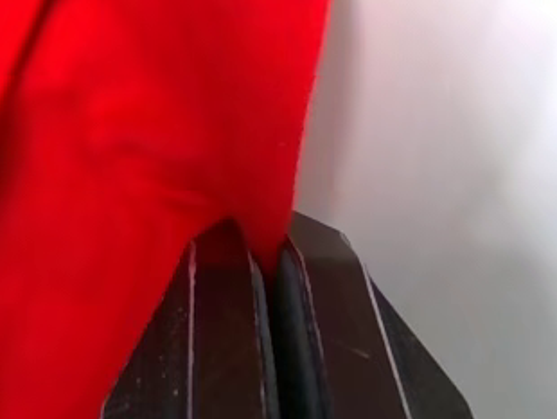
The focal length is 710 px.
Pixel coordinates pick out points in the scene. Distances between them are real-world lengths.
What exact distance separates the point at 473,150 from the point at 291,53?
0.028m

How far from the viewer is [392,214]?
10.1 cm

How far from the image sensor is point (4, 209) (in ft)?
0.379

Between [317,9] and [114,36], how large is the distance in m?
0.033

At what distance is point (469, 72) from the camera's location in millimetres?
99

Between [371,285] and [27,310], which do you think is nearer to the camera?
[371,285]

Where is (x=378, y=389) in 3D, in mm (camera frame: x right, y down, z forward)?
(9, 16, 63)

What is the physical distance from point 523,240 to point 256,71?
4.2 cm

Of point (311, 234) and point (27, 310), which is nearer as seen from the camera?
point (311, 234)

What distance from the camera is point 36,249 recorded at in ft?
0.371

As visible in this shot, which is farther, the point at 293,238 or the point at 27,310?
the point at 27,310

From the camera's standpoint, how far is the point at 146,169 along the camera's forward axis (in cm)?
10.5

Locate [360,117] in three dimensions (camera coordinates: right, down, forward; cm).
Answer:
(1.1, -1.3, 10.1)

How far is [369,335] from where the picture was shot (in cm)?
6.8

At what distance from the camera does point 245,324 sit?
0.067 metres

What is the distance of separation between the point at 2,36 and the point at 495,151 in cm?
8.1

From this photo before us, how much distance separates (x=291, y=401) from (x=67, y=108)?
2.61 inches

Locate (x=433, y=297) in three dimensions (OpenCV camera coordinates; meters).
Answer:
(0.021, 0.012, 0.100)

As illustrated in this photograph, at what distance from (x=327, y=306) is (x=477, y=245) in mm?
36

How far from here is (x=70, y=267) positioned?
111 millimetres

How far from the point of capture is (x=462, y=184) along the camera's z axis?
0.324 feet
